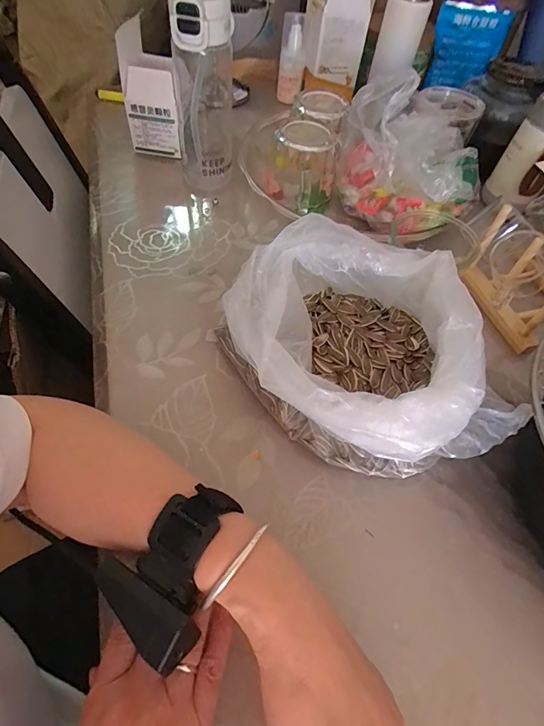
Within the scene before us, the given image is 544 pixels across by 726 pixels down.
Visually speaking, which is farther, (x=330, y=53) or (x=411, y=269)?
(x=330, y=53)

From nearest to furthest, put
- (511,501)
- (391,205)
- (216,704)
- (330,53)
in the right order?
(216,704) < (511,501) < (391,205) < (330,53)

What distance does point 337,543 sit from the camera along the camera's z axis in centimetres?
31.3

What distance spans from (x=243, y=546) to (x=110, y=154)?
647mm

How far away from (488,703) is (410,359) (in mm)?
254

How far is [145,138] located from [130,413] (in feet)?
1.519

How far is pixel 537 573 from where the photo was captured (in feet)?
1.064

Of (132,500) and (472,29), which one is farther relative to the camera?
(472,29)

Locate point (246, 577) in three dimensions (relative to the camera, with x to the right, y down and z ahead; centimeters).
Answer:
(-1.4, 11.6, 21.8)

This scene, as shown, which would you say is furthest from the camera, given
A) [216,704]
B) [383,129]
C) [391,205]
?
[391,205]

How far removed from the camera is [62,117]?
91.7 cm

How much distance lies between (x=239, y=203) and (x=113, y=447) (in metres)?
0.435

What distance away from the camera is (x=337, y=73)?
72.1cm

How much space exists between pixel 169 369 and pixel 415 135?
1.182 feet

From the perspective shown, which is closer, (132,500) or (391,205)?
(132,500)

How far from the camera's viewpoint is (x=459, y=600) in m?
0.300

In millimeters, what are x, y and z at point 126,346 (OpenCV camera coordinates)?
(-147, -17, 400)

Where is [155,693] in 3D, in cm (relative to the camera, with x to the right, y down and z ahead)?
(-6.7, 19.0, 23.3)

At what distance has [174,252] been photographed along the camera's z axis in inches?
19.47

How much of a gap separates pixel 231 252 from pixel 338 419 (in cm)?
29.7

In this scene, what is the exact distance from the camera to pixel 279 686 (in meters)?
0.199

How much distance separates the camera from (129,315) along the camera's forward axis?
0.426 m

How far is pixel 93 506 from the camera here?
300mm
